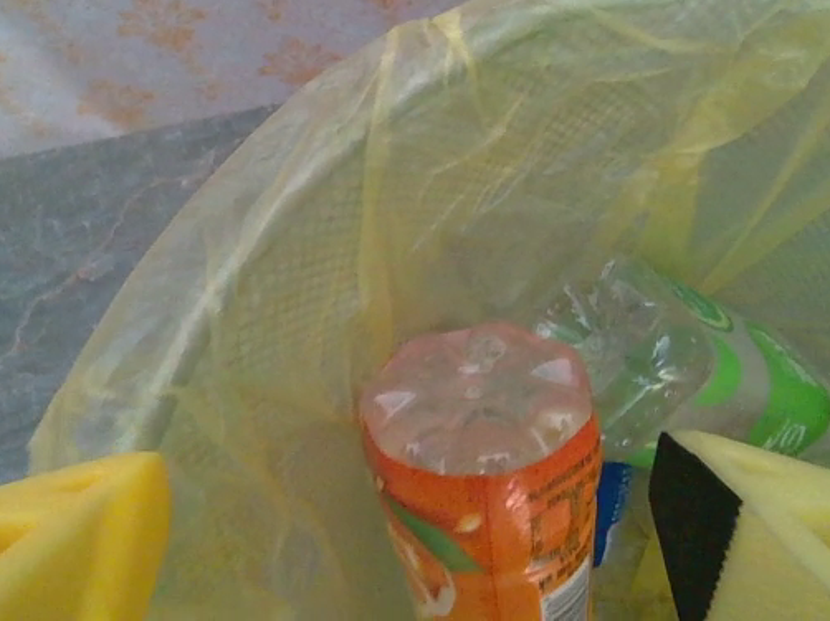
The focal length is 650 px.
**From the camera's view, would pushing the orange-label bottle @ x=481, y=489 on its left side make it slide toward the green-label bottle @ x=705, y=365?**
yes

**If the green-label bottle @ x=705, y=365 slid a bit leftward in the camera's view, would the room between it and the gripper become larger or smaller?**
smaller

